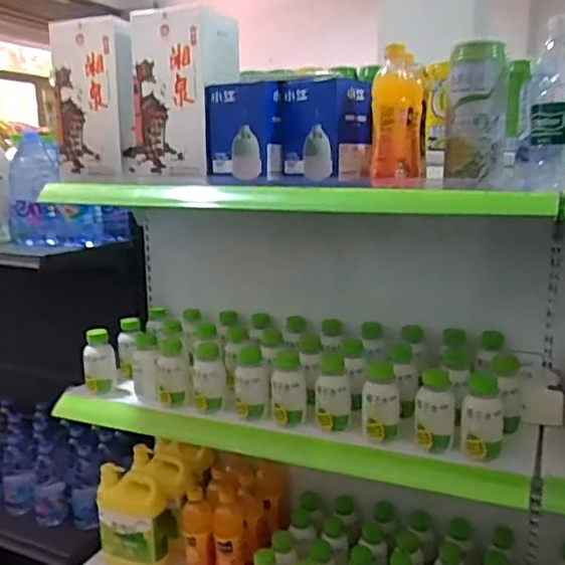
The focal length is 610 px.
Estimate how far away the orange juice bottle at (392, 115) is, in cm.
91.0
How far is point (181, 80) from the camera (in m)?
1.012
